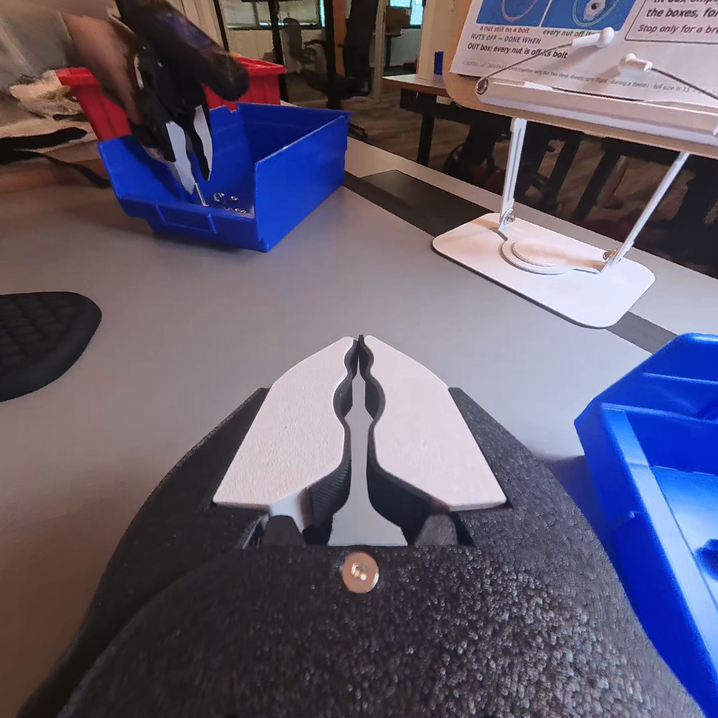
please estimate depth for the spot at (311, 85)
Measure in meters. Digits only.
2.995
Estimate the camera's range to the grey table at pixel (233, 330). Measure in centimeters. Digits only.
29.5
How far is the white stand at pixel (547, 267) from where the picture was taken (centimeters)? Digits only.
35.6
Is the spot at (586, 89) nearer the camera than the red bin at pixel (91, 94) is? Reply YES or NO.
YES.
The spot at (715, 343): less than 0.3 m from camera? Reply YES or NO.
YES.
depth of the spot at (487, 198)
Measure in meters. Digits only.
0.511
